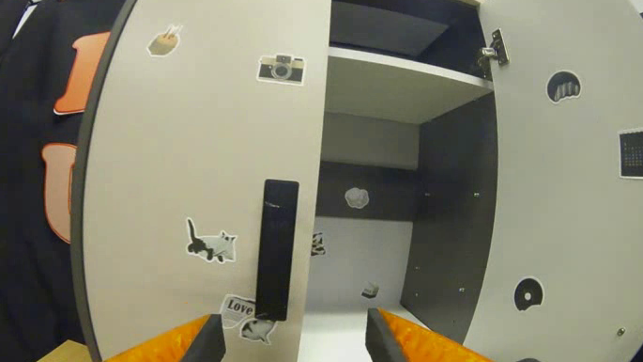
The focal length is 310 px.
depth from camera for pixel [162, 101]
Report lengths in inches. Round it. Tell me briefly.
The z-distance from the camera to pixel [162, 101] is 11 inches.
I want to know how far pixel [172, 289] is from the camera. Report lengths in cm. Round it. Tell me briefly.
Relative to the camera, pixel [172, 289] sits at a depth of 27 centimetres.
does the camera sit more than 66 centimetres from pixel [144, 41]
No.
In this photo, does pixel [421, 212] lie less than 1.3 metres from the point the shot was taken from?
Yes.
